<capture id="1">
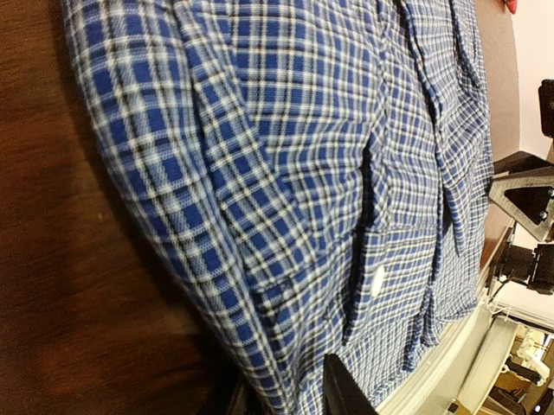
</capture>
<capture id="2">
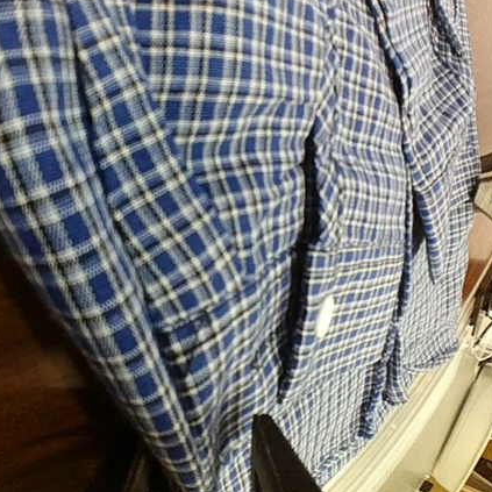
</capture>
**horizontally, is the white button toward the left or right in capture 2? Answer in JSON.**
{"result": "right"}

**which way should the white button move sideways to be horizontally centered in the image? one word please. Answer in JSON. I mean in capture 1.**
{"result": "left"}

